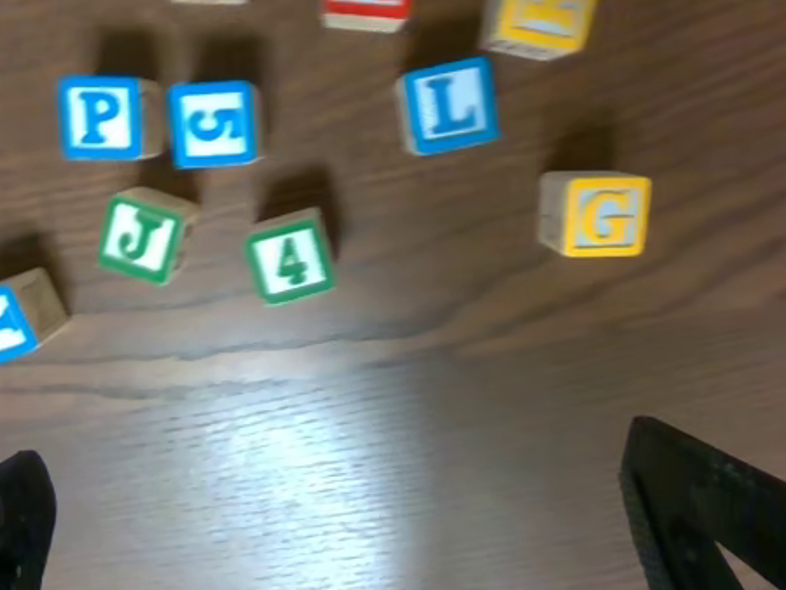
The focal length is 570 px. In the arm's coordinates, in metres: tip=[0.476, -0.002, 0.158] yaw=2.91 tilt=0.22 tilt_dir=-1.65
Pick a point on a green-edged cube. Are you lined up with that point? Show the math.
Green-edged cube: at (285, 245)
Spot straight below the gripper: (331, 293)
Gap right in the picture ≈ -0.018 m
Gap up in the picture ≈ 0.019 m
Picture right, in the arm's axes = (cos(yaw), sin(yaw)) = (cos(2.91), sin(2.91)) = (-0.973, 0.230)
Picture up, in the arm's axes = (-sin(yaw), cos(yaw)) = (-0.230, -0.973)
Move = gap right × picture right + gap up × picture up = -0.018 × (-0.973, 0.230) + 0.019 × (-0.230, -0.973) = (0.013, -0.023) m
New position = tip + move = (0.476, -0.002) + (0.013, -0.023) = (0.489, -0.025) m
Distance to move = √(0.013² + (-0.023)²) = 0.026 m
Lined up (within 0.02 m)? 0.026 ≥ 0.02, so no
